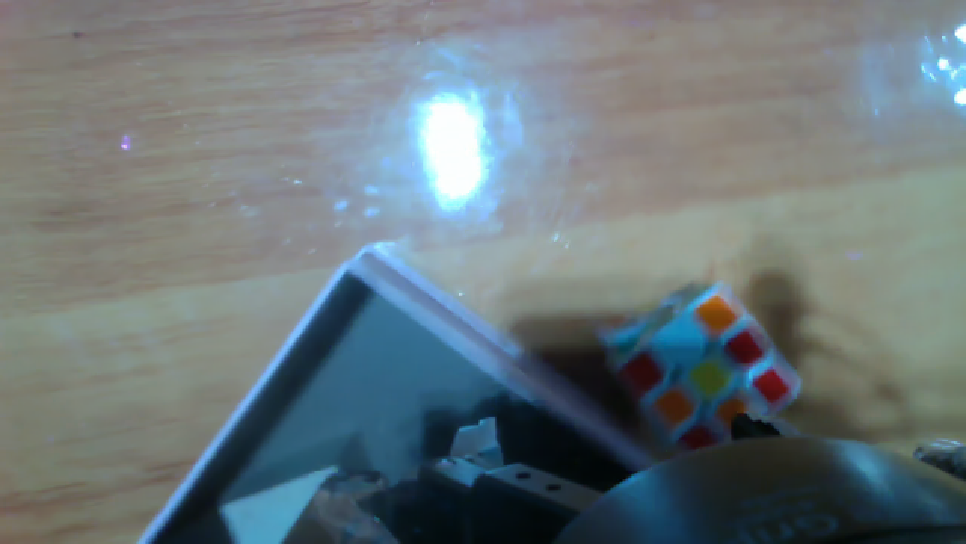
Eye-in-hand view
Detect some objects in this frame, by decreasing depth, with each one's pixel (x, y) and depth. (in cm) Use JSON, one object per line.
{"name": "glossy gray rectangular box", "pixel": [254, 449], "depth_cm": 32.5}
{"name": "rubik's cube", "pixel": [698, 361], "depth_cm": 27.5}

